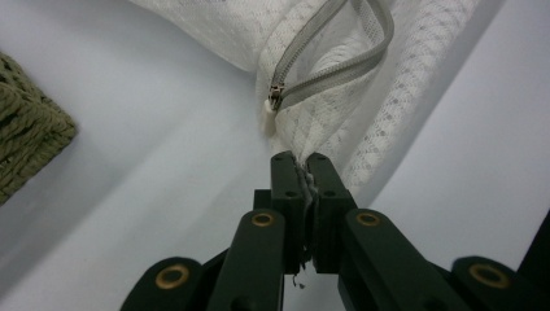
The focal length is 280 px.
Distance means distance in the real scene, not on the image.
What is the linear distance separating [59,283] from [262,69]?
12.8cm

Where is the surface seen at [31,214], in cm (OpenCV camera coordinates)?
(-11.7, 2.8, 13.4)

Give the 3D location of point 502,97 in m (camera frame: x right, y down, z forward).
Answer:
(0.115, -0.029, 0.142)

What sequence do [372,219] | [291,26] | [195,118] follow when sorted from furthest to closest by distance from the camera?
[195,118] → [291,26] → [372,219]

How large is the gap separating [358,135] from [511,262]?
80 mm

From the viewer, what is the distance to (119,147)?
0.145 m

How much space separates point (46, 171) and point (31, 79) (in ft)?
0.218

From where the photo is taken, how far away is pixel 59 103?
159 millimetres

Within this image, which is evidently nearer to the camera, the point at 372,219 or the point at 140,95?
the point at 372,219

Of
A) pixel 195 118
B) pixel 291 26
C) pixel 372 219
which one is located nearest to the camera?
pixel 372 219

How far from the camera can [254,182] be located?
133 millimetres

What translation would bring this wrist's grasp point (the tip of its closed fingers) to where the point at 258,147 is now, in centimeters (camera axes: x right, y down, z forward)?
(-1.8, -1.2, 2.6)

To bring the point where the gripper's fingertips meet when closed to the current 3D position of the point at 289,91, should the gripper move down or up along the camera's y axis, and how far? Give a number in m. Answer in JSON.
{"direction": "up", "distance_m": 0.034}

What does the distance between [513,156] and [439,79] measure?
0.161ft

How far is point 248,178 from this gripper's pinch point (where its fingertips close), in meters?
0.031

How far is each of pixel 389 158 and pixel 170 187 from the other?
0.102 meters

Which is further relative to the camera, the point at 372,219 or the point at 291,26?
the point at 291,26

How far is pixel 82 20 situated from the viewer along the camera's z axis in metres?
0.185

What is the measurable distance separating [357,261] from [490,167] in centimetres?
10.7

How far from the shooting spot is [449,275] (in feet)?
0.182

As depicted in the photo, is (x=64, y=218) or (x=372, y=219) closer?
(x=372, y=219)

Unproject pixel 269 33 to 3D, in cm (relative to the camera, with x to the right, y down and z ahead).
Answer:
(-0.3, -5.1, 11.6)

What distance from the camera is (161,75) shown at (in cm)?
16.2

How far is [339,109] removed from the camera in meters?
0.117

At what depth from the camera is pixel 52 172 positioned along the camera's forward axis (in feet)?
0.465

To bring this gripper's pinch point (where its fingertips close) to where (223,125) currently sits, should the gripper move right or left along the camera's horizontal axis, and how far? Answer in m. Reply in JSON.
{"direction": "left", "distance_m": 0.036}

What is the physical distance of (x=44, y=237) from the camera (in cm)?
12.9
